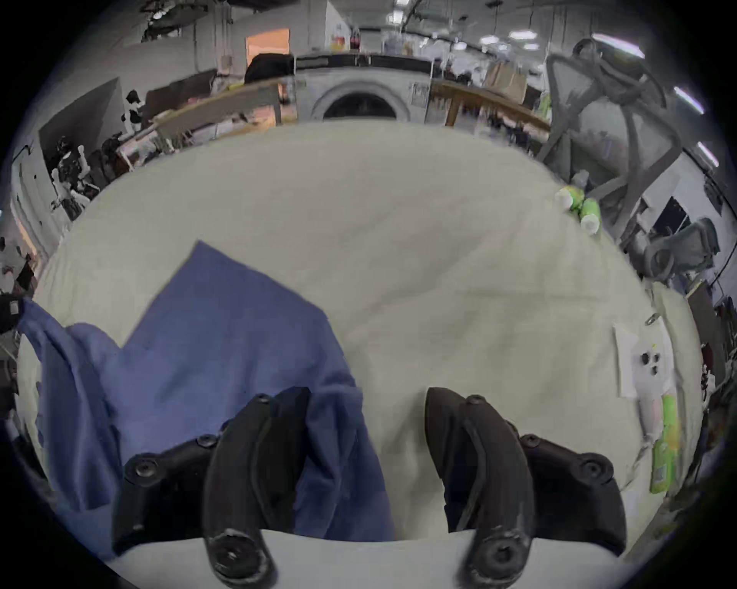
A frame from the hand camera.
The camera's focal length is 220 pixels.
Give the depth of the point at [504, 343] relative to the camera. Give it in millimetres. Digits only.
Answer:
128
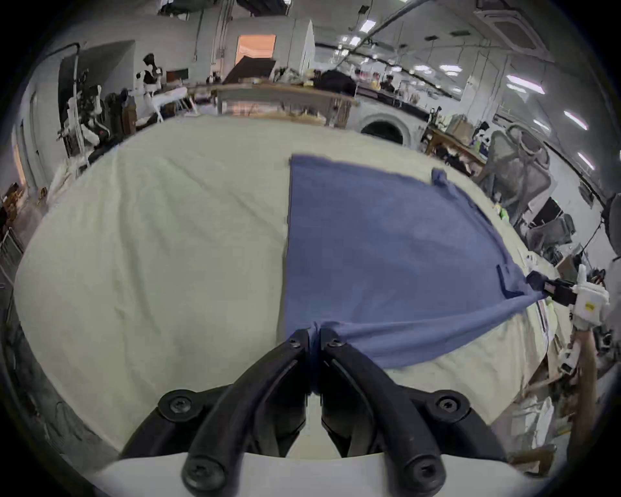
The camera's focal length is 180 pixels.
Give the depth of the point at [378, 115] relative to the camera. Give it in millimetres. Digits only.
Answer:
976
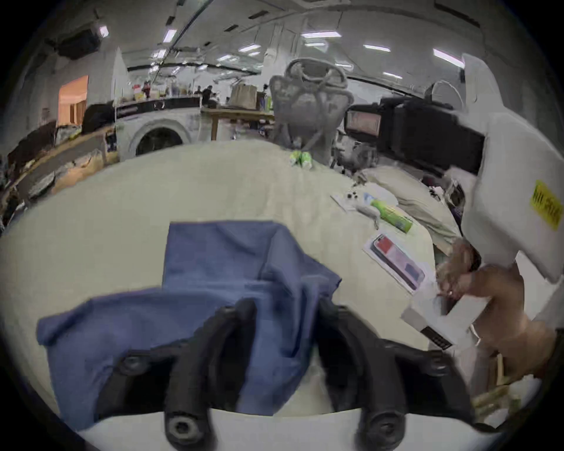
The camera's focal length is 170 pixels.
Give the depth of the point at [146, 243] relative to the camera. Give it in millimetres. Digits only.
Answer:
230
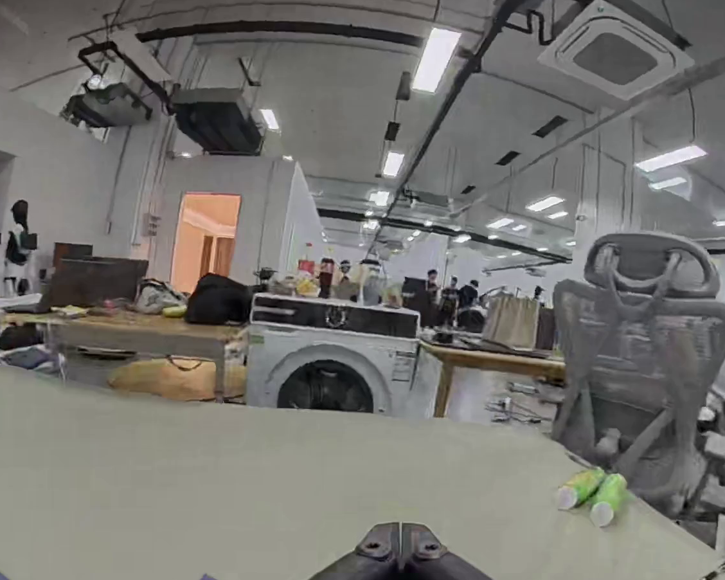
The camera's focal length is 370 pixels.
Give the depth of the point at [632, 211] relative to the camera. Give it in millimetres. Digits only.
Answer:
5478
